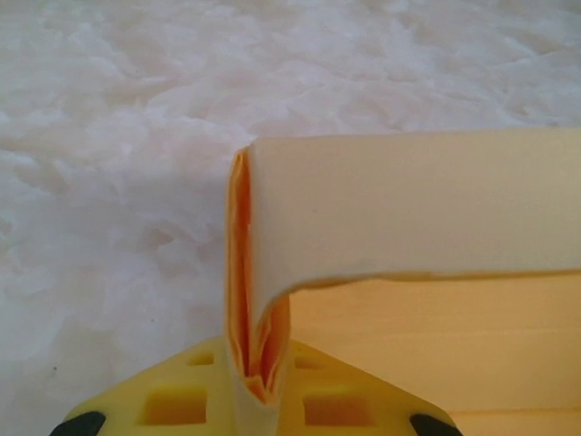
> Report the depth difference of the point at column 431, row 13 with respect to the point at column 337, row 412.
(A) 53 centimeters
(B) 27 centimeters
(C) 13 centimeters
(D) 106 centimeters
(B)
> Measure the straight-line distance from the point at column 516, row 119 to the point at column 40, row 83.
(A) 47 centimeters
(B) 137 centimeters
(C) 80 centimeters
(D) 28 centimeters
(D)
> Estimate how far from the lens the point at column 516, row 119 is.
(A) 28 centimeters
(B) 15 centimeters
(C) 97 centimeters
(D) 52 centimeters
(A)
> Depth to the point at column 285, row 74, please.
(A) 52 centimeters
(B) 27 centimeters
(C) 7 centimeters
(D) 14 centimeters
(B)
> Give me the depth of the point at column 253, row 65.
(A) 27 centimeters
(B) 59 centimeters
(A)
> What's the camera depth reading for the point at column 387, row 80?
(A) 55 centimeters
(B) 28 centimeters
(B)
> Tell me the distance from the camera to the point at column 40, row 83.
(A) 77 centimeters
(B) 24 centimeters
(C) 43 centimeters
(B)
